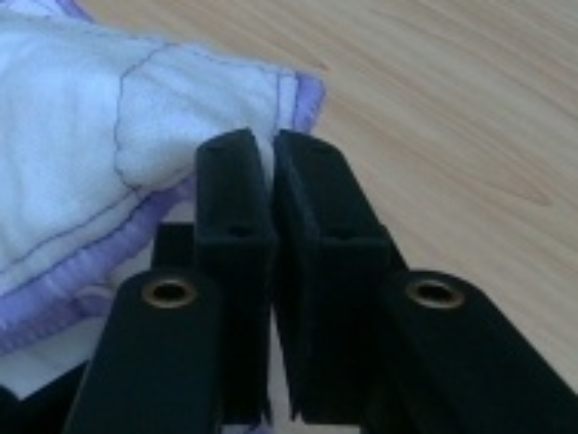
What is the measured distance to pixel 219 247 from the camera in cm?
7.8

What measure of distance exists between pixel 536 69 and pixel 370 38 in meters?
0.072

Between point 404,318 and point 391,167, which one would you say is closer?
point 404,318

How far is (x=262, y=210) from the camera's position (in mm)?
86

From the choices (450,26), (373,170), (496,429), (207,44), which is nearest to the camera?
(496,429)

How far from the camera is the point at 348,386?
0.084 metres

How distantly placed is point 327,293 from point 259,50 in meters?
0.215

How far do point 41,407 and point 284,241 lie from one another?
0.129 ft

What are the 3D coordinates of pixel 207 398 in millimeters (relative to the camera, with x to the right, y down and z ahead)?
(-7, 16, 59)

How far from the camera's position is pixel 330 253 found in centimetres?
7.8

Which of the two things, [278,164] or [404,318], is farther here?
[278,164]

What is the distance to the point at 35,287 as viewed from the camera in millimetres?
144

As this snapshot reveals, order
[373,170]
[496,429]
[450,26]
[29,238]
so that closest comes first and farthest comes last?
[496,429] < [29,238] < [373,170] < [450,26]

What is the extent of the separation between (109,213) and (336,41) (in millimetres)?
180

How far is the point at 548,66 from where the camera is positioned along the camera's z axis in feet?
0.993

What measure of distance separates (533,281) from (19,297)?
0.167 meters

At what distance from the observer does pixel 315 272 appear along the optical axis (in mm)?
79

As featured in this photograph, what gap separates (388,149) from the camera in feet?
0.851

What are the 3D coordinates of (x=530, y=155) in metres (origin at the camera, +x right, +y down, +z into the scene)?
(0.091, -0.024, 0.270)

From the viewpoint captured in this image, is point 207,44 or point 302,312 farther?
point 207,44

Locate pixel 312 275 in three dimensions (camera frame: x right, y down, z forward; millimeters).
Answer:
(2, 7, 79)

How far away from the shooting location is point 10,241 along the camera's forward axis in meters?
0.146

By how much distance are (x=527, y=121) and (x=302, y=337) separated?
0.226 metres
